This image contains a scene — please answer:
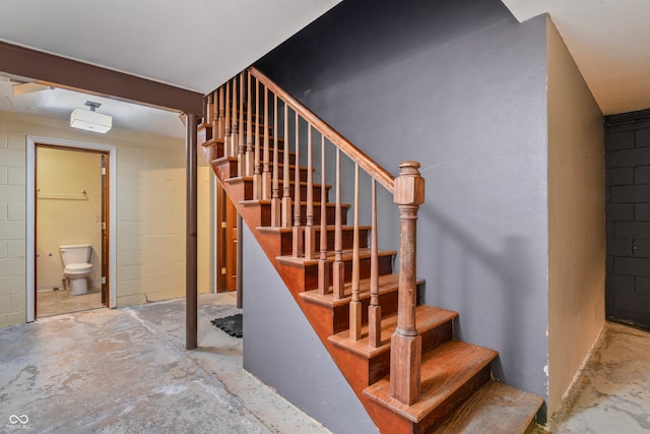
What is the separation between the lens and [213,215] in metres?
4.87

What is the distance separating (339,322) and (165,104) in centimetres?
227

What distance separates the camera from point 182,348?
2814 millimetres

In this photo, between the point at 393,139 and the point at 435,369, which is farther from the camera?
the point at 393,139

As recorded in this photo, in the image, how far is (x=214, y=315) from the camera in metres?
3.77

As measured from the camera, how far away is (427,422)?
51.4 inches

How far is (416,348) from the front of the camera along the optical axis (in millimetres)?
1310

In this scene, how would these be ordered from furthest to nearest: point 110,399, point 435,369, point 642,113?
point 642,113
point 110,399
point 435,369

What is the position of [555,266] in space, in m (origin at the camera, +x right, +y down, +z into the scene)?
(1.21, 0.26, 1.70)

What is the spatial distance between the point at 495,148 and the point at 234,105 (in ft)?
6.15

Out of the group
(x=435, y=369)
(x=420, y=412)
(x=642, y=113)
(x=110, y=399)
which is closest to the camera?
(x=420, y=412)

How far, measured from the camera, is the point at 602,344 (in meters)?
2.60

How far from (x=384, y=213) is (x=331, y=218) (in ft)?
1.52

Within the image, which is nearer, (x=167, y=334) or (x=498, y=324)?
(x=498, y=324)

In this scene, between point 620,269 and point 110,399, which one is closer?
point 110,399

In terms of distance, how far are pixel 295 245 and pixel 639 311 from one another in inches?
131

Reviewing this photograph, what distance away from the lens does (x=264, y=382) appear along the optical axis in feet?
7.30

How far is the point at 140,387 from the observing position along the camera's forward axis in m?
2.17

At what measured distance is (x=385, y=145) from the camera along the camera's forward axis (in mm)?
2406

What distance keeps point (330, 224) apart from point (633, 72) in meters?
2.37

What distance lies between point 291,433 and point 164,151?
394 cm

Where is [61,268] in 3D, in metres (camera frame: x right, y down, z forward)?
(-4.07, 0.80, 4.99)

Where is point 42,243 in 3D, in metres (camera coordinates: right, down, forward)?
(-4.21, 0.39, 4.80)
